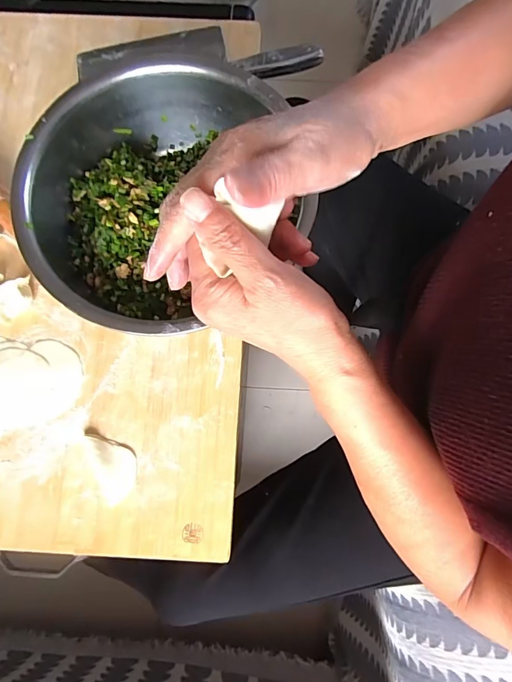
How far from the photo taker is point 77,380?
43.0cm

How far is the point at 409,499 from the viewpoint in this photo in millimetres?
233

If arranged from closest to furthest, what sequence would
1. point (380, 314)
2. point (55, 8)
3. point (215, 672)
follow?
point (380, 314) < point (55, 8) < point (215, 672)

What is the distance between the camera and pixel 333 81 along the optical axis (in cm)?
97.4

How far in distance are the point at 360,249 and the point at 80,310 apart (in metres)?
0.34

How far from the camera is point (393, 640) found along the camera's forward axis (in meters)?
0.47

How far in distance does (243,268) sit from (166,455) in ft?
0.95

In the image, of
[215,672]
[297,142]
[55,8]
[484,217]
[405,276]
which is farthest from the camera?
[215,672]

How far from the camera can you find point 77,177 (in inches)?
17.14

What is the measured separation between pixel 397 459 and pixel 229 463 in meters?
0.22

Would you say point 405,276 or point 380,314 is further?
point 405,276

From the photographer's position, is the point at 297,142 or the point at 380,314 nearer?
the point at 297,142

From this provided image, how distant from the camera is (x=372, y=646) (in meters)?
0.56

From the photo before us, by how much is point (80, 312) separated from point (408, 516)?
0.996 ft

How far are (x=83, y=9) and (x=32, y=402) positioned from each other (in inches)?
20.95

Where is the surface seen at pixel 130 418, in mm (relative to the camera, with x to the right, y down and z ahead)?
(-136, 85, 422)

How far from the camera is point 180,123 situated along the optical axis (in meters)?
0.45

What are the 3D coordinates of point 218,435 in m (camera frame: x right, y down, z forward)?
(-0.040, 0.102, 0.412)

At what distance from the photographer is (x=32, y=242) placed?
0.36 metres

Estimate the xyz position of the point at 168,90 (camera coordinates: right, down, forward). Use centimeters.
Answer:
(-9.2, -26.6, 41.3)

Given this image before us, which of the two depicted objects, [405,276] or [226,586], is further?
[405,276]

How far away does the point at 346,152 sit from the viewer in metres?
0.19

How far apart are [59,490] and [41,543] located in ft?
0.18
